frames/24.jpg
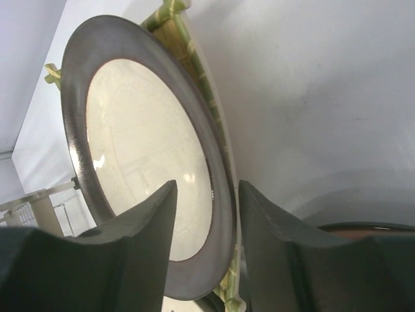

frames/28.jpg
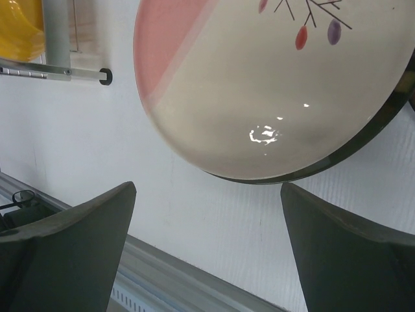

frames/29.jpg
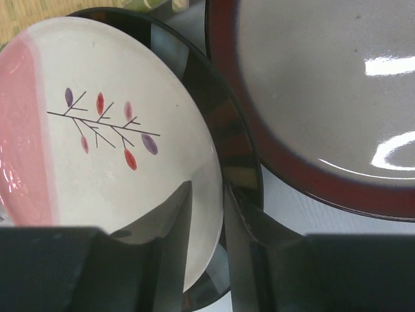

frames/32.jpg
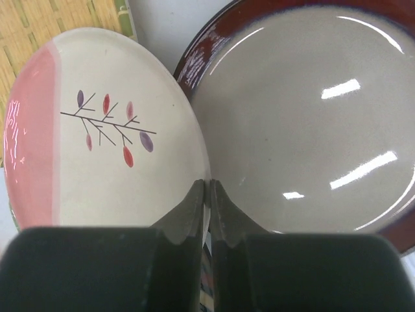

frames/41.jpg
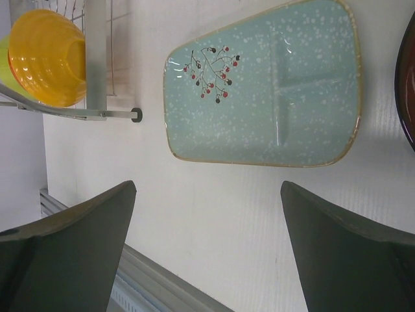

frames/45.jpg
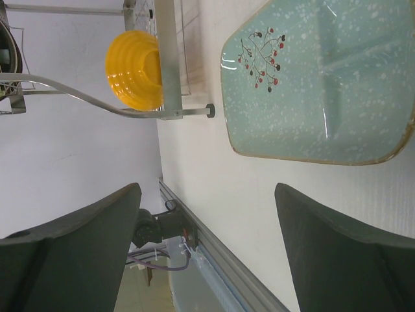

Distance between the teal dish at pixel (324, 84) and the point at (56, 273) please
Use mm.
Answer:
201 millimeters.
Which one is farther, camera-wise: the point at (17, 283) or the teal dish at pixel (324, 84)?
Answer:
The teal dish at pixel (324, 84).
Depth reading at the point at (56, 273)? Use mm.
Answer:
68 millimeters.
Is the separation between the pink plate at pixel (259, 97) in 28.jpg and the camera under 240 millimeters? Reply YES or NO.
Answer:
YES.
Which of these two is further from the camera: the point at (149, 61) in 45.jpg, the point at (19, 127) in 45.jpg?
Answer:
The point at (19, 127) in 45.jpg.
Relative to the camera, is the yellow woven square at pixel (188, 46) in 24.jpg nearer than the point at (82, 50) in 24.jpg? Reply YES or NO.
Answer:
YES.
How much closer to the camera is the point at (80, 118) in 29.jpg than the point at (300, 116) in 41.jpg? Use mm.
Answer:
40 millimeters.
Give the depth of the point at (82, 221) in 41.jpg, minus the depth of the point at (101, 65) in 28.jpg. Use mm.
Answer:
-274 millimeters.
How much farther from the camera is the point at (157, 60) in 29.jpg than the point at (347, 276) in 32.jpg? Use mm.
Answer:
111 millimeters.
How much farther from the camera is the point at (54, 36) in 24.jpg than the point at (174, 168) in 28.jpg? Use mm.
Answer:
67 millimeters.
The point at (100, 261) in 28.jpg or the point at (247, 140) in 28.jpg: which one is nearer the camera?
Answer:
The point at (100, 261) in 28.jpg.
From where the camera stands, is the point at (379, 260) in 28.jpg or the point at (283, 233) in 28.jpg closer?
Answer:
The point at (379, 260) in 28.jpg.
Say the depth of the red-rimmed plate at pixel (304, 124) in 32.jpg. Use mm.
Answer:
180 millimeters.
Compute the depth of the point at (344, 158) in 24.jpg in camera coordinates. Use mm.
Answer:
149 millimeters.
